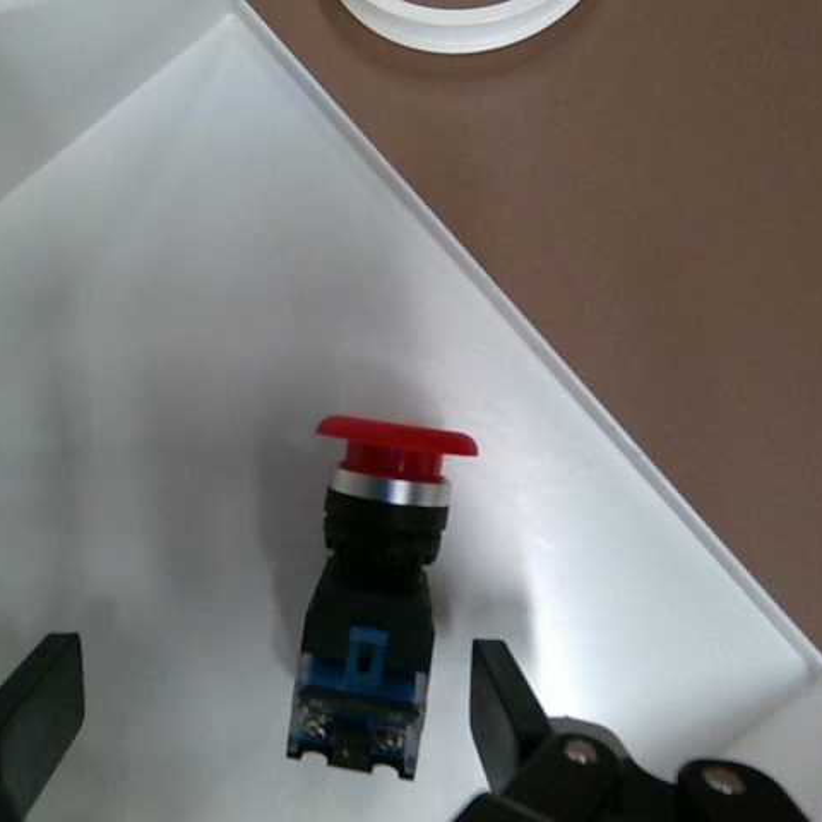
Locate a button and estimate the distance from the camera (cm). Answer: <379, 591>, 17.9cm
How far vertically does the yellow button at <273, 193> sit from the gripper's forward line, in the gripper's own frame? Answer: yellow button not found
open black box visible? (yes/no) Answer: no
